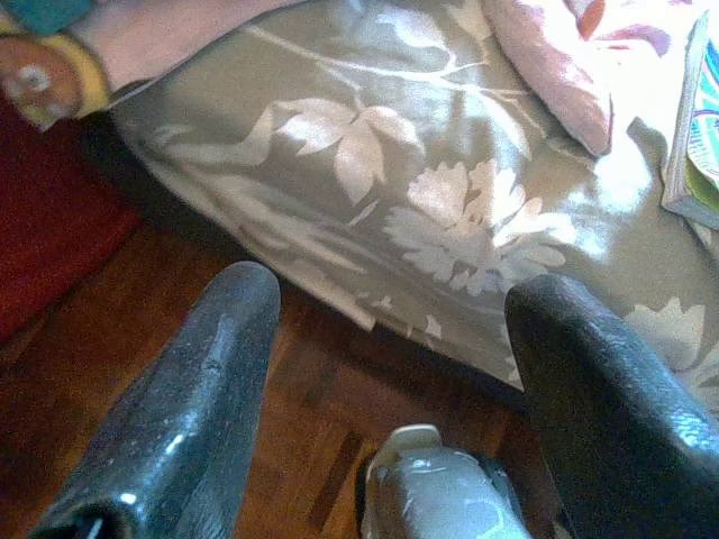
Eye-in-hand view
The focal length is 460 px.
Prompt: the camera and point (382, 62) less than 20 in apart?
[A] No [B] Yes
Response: [B] Yes

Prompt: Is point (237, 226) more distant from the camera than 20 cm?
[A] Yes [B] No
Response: [A] Yes

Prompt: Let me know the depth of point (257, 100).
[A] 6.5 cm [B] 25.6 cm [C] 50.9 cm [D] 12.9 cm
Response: [B] 25.6 cm

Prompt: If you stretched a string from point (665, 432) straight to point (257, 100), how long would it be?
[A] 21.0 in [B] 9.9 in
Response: [B] 9.9 in

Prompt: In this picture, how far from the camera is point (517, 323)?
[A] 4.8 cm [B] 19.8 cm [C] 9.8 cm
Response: [C] 9.8 cm

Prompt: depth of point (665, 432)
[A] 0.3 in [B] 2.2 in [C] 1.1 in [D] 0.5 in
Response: [B] 2.2 in

